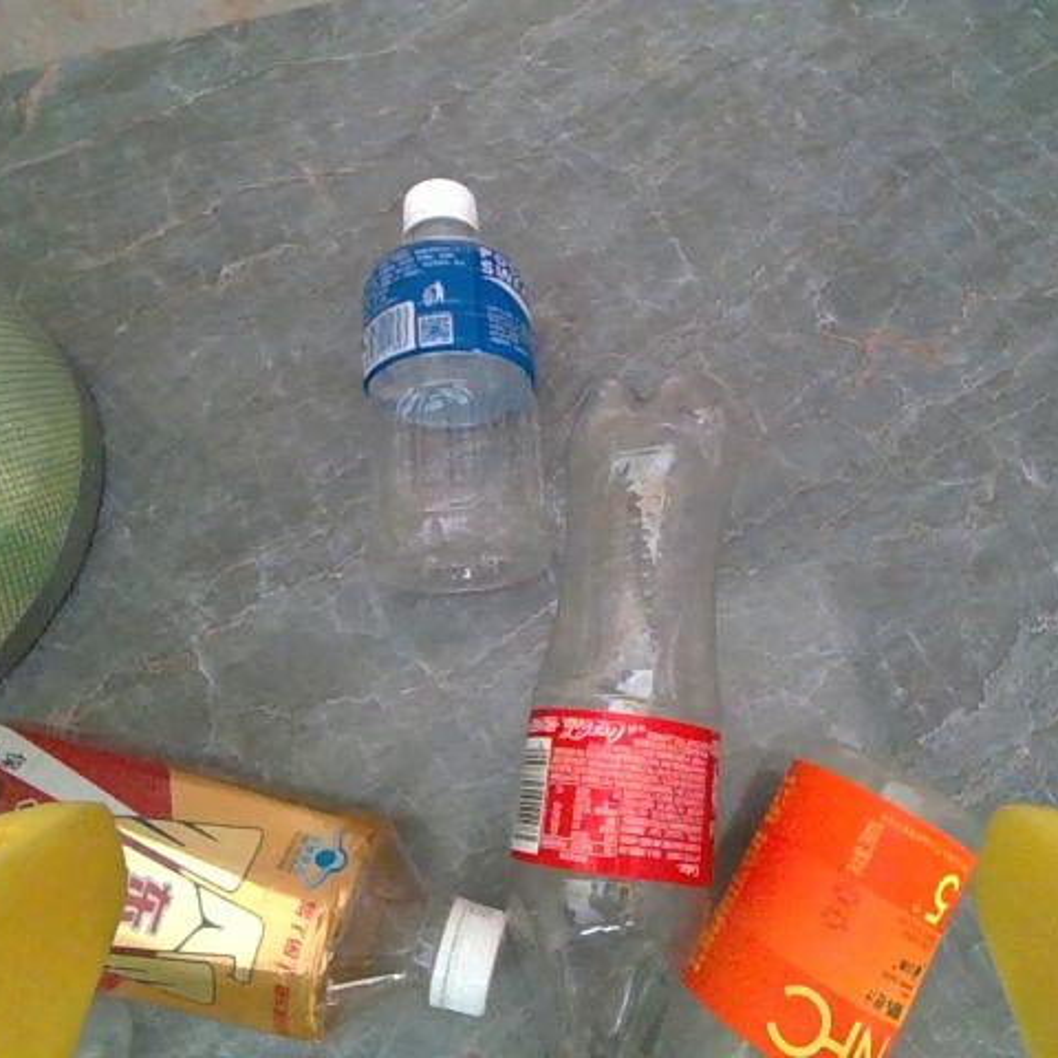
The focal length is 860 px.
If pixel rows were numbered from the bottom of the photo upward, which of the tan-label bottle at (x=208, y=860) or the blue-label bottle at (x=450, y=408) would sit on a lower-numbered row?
the tan-label bottle
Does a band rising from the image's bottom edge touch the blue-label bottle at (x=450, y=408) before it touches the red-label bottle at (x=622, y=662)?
no
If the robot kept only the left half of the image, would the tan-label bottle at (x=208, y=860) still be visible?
yes
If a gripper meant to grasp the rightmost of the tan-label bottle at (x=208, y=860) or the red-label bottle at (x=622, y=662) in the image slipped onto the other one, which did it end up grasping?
the tan-label bottle
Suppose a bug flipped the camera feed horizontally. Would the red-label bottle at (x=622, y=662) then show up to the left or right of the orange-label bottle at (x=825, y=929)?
right
